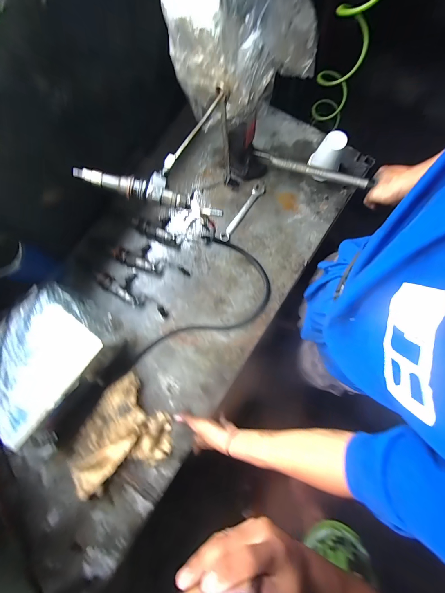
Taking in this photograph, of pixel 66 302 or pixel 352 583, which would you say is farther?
pixel 66 302

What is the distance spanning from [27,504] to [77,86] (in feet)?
2.80

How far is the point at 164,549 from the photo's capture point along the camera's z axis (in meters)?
1.09

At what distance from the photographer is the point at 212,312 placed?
0.62 metres

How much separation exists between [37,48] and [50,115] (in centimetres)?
9.3

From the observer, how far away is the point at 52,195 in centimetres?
54.9

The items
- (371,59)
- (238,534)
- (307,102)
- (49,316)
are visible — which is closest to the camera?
(238,534)

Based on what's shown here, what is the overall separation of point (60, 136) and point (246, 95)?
0.37m

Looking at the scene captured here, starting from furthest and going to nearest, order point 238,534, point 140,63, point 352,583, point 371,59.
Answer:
point 371,59, point 140,63, point 352,583, point 238,534

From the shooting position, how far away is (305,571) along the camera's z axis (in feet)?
0.90

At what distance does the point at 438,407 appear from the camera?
21.4 centimetres

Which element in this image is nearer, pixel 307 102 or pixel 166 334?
pixel 166 334

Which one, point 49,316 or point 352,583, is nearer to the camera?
point 352,583

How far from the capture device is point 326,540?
31.58 inches

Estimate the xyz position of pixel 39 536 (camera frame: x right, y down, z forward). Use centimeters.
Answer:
(-36.3, 47.4, 51.2)

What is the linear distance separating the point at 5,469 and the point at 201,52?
879 millimetres

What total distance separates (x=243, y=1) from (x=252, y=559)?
2.025 feet

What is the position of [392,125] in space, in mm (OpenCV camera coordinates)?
(736, -740, 1123)

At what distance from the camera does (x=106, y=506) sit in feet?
1.80

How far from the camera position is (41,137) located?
0.48 m

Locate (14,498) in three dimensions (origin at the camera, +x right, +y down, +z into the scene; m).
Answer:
(-0.423, 0.412, 0.528)

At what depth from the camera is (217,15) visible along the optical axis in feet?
1.16

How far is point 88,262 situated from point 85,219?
101 mm
